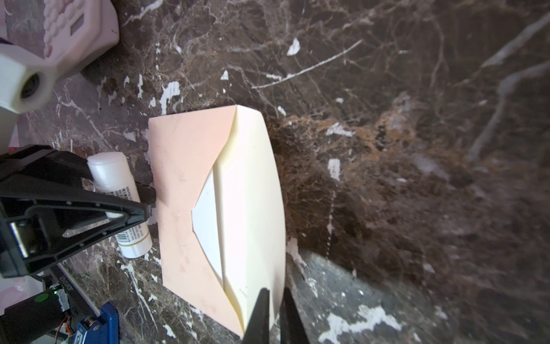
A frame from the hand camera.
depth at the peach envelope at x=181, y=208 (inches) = 7
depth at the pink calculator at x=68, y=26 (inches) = 7
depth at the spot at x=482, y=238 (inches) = 3
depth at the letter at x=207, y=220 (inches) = 6
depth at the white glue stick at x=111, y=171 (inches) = 6
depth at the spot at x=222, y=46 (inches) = 5
